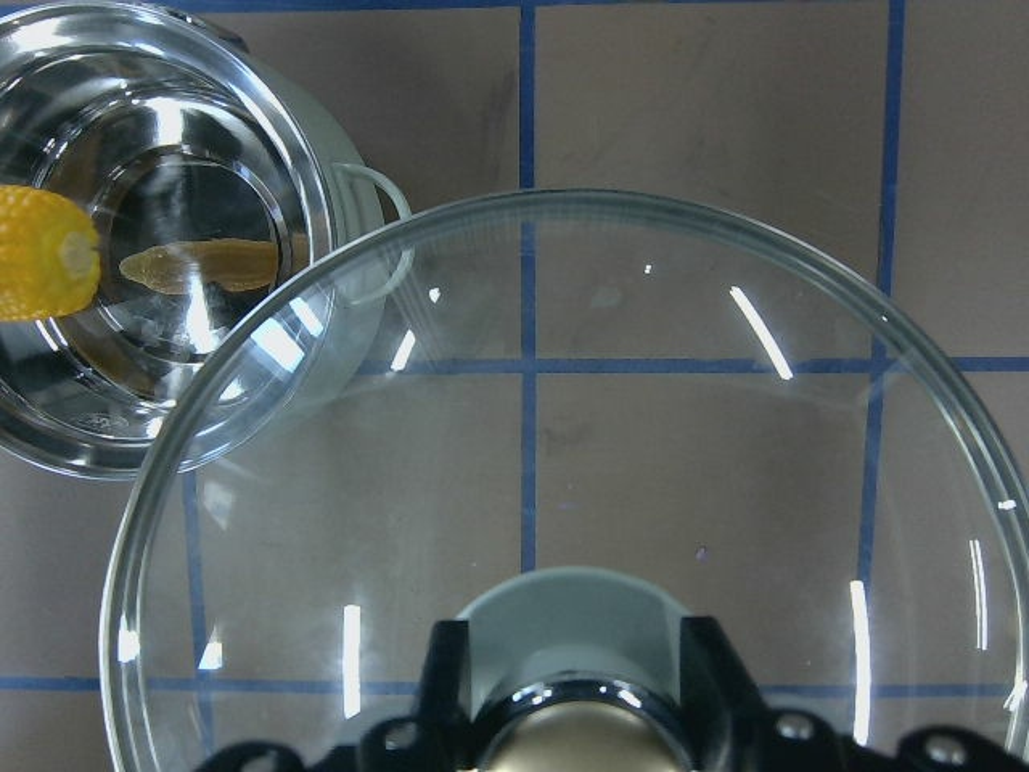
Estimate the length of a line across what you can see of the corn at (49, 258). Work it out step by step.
Actual size ~ 5.5 cm
Endpoints: (49, 192), (49, 316)
Apparent size = 316 - 192 = 124 px
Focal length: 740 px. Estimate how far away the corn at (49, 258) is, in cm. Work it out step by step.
Distance = focal length * actual size / apparent size = 740 * 5.5 / 124 = 32.8 cm
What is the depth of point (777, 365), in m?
0.499
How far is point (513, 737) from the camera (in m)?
0.124
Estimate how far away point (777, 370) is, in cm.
50.0
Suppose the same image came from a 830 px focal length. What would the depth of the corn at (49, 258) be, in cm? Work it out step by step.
Distance = focal length * actual size / apparent size = 830 * 5.5 / 124 = 36.8 cm
